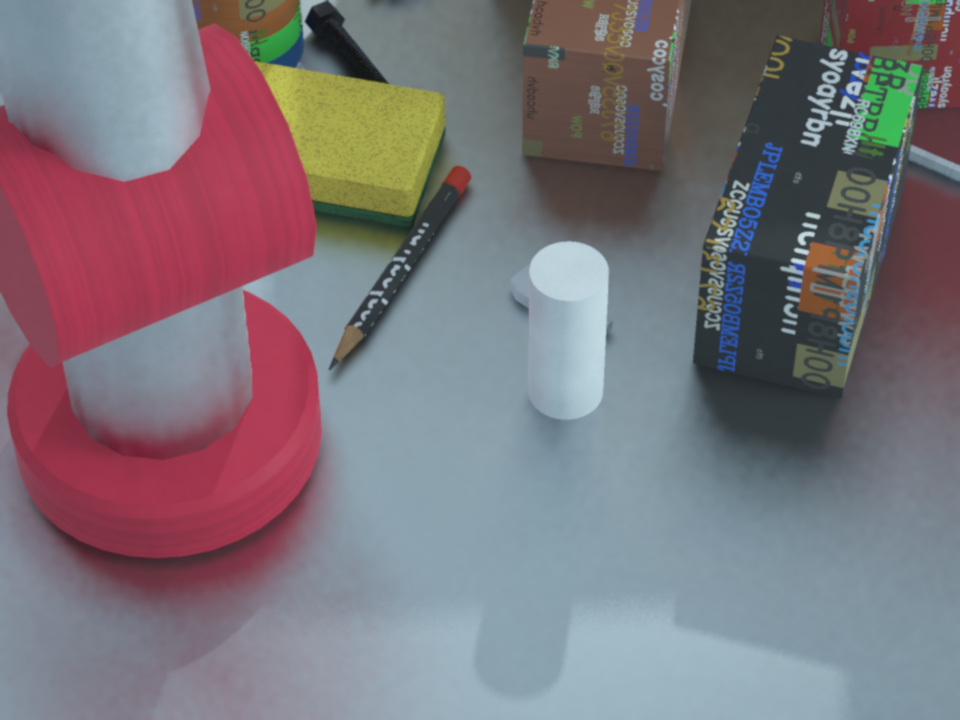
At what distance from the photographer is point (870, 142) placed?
114.5 centimetres

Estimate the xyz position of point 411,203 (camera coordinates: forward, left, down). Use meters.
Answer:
(1.210, 0.031, -0.071)

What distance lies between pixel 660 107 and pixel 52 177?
34.1 cm

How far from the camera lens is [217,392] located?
3.538 ft

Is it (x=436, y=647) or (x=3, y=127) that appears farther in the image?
(x=436, y=647)

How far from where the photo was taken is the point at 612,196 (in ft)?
4.05

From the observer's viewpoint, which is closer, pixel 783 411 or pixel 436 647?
pixel 436 647

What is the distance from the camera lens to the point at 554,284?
3.593 feet

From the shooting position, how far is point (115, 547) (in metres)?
1.10

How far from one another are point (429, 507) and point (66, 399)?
0.519ft

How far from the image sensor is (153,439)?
1083 mm

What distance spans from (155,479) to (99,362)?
62 mm

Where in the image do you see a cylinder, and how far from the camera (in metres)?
(567,329), 1.103 metres

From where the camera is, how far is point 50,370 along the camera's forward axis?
112.3cm

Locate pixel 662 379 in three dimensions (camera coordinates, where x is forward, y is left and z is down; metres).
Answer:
(1.163, -0.080, 0.009)

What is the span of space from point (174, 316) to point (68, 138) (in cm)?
9.6

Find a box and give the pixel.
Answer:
(806,216)

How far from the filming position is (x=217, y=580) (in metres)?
1.10

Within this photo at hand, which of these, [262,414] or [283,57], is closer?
[262,414]
